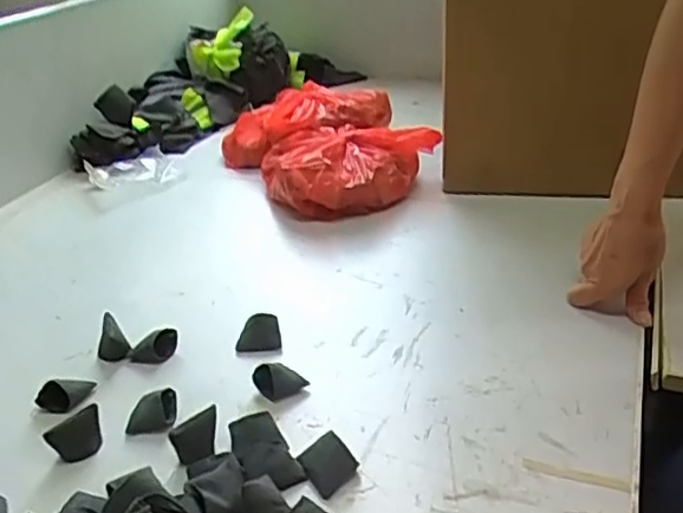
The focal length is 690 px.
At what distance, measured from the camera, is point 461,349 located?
640 millimetres

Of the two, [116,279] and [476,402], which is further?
[116,279]

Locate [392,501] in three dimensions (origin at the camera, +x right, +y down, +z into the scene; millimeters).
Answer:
(37, 178, 499)

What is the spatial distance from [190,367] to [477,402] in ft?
0.89

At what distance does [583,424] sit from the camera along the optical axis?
550mm

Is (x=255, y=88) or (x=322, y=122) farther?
(x=255, y=88)

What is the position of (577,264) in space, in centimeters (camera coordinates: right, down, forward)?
(23.7, 0.8, 69.0)

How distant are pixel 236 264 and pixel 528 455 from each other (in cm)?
39.8

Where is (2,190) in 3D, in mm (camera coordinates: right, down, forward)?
(-536, -104, 1086)

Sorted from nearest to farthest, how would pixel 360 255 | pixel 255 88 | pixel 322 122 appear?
1. pixel 360 255
2. pixel 322 122
3. pixel 255 88

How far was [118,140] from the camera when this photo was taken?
109.4 cm

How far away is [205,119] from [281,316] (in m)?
0.62

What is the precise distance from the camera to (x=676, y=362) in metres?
0.60

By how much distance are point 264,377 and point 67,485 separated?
177 millimetres

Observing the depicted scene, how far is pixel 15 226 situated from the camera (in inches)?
35.65

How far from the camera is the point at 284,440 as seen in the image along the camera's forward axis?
1.795 feet

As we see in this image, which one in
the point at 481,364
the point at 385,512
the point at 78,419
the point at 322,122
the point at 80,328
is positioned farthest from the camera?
the point at 322,122

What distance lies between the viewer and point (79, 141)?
1.09 m

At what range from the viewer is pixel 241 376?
628 mm

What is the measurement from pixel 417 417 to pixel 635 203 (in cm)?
28.2

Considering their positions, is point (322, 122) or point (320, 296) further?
point (322, 122)

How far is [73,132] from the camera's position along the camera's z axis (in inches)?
42.52

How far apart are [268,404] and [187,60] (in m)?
0.90
